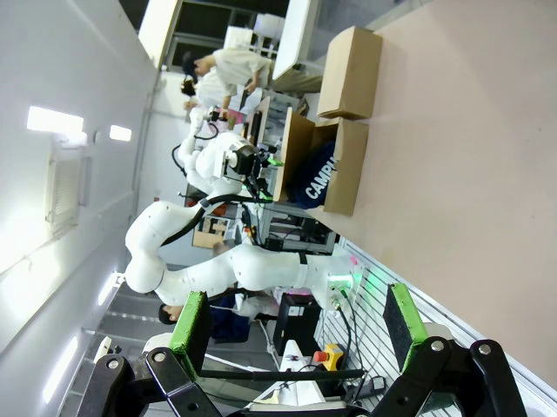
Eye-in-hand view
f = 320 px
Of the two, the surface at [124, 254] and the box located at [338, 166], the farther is the surface at [124, 254].
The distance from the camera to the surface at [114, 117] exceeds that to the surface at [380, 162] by 3.1 metres.
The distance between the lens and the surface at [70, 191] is 2.8 metres.
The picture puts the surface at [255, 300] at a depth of 2.8 metres.
